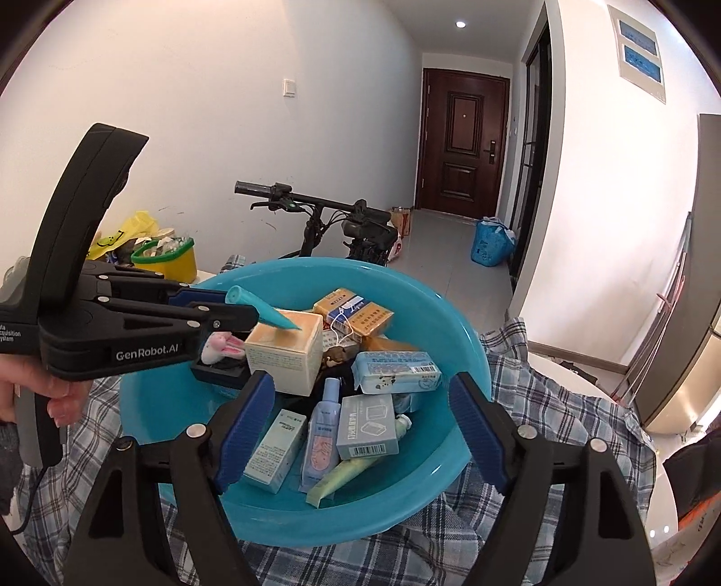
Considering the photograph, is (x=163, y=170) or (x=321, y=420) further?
(x=163, y=170)

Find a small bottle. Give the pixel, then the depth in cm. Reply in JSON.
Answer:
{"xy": [325, 433], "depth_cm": 22.3}

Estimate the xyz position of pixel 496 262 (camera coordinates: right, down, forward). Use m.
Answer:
(1.274, -0.361, 2.340)

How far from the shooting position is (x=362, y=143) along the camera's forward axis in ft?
6.146

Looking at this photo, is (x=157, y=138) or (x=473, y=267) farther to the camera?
(x=473, y=267)

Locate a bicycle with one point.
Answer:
(347, 226)

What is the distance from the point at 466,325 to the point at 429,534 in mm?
197

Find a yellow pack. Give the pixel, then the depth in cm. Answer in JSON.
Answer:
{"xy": [356, 316], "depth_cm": 32.1}

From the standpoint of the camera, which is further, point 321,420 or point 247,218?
point 247,218

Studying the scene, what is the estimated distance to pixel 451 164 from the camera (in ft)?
11.100

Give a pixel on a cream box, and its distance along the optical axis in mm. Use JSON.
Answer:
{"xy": [289, 356], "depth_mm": 216}

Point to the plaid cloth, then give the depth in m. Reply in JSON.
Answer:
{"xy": [541, 406], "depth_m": 0.267}

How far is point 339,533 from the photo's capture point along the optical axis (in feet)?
0.353

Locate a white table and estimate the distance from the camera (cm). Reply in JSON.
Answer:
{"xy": [586, 388], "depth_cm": 29.5}

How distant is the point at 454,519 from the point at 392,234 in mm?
1439

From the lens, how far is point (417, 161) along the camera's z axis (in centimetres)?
348.9

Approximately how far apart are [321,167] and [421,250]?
4.659 ft

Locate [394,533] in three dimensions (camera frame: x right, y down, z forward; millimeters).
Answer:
(29, 193, 169)

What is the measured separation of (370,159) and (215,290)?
2.234 metres

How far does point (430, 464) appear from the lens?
145 millimetres

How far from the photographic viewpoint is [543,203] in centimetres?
114.6

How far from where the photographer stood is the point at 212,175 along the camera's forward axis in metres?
0.830

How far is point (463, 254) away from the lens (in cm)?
257.7
